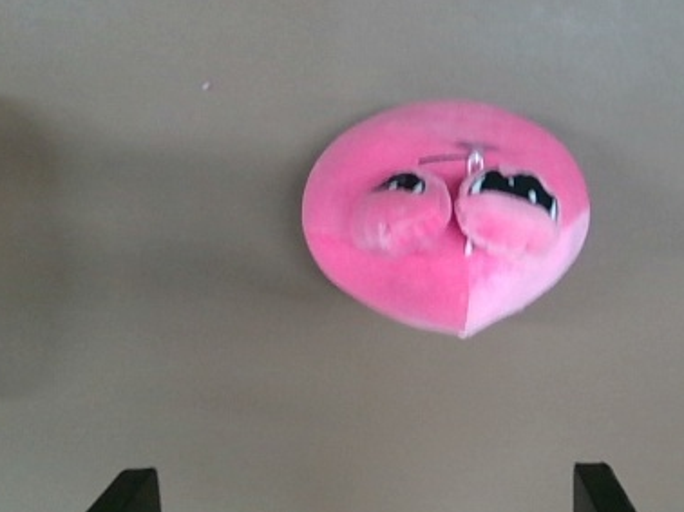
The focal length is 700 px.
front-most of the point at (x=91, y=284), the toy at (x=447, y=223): toy at (x=447, y=223)
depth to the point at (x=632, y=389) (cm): 55.2
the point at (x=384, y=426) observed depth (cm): 59.0
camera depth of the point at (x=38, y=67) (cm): 55.6
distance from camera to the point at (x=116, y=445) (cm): 63.0
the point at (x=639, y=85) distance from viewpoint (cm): 49.2
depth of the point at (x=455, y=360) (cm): 56.7
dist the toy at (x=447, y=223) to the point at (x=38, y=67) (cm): 37.0
